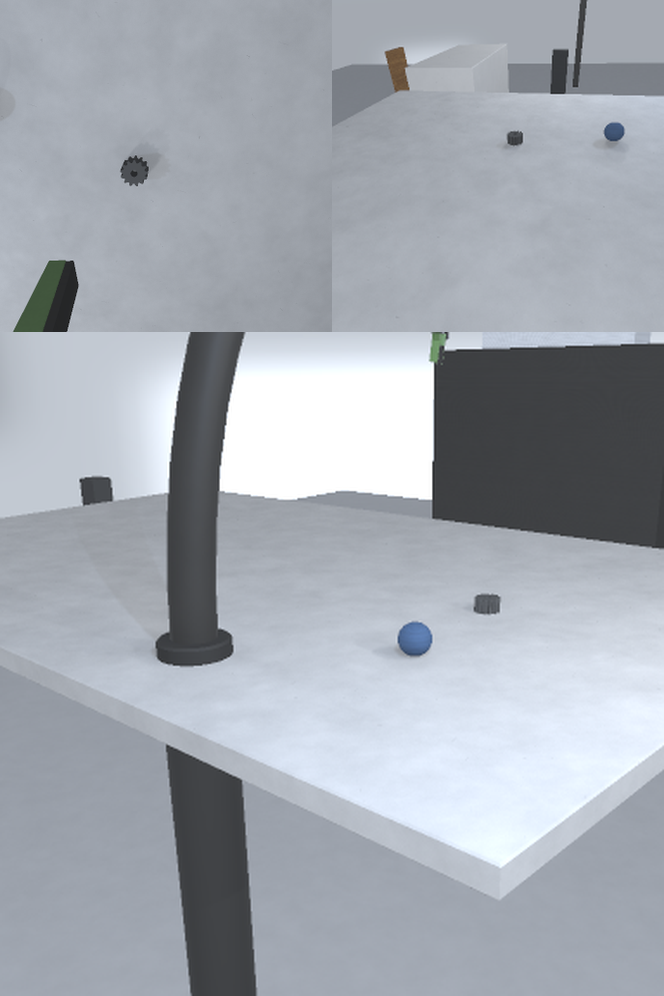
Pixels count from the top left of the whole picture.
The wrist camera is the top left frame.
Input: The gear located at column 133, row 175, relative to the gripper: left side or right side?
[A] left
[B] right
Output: A
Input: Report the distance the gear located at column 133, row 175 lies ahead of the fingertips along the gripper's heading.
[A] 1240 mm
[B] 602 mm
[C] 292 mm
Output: C
